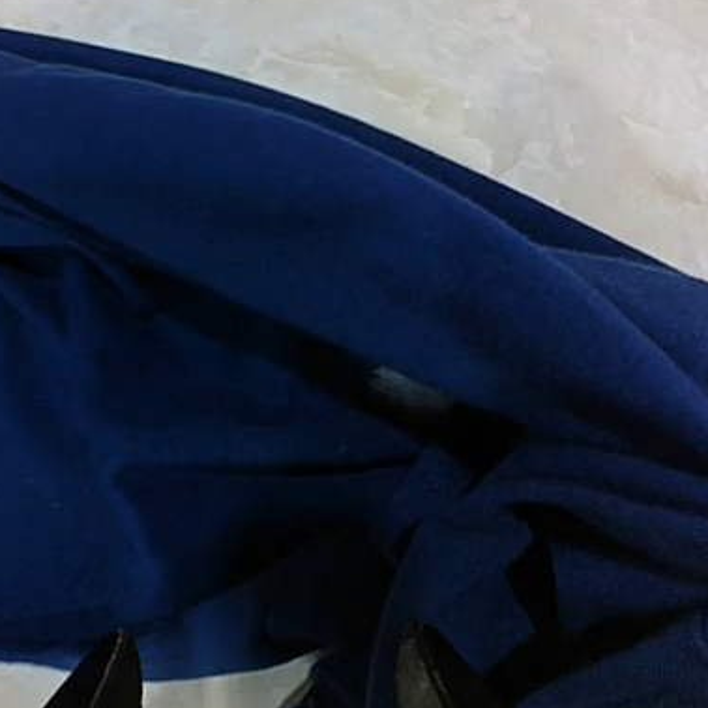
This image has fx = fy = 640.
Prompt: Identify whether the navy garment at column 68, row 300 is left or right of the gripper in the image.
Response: left

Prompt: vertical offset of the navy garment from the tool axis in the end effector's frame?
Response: 2.6 cm up

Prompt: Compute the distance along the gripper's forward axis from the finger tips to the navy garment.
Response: 8.8 cm

